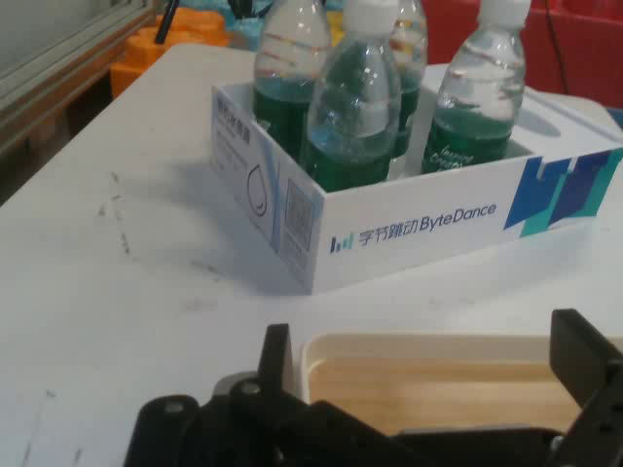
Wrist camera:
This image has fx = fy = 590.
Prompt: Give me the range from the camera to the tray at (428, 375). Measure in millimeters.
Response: 345 mm

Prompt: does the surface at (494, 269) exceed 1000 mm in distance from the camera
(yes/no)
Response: no

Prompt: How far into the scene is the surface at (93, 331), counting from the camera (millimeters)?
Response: 359 mm

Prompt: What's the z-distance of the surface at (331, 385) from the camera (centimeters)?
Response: 32.7 cm

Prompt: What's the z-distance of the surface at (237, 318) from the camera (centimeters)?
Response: 38.3 cm

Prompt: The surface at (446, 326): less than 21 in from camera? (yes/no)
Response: yes

